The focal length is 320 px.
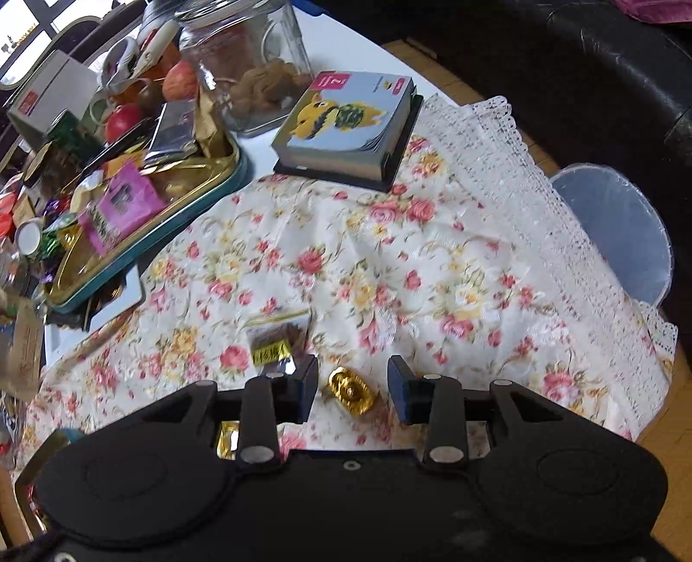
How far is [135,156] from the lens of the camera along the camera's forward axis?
0.943 feet

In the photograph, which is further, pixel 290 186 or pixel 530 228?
pixel 290 186

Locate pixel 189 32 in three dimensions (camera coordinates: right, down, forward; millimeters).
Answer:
(-167, -254, 219)

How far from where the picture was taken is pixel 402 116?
293 millimetres

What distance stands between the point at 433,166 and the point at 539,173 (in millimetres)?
110

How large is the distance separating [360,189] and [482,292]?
0.475 feet

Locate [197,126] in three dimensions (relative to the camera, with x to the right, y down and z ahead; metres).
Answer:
(-0.170, -0.170, 0.290)

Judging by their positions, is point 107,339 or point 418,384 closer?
point 418,384

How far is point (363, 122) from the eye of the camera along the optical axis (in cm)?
27.6

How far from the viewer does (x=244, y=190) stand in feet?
0.973

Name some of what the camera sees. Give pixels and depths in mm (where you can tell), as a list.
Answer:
- small book (346,126): 278 mm
- glass jar (247,65)
- bin (619,234): 320 mm
- gold ingot candy (351,391): 222 mm

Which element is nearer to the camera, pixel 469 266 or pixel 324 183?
pixel 469 266

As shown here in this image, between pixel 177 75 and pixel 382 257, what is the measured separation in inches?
15.82

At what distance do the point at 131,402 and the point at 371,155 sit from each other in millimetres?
337

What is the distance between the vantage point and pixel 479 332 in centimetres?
23.2

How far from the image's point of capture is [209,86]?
280 millimetres

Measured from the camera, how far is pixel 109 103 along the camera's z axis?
400mm

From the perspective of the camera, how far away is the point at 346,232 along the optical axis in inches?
10.77
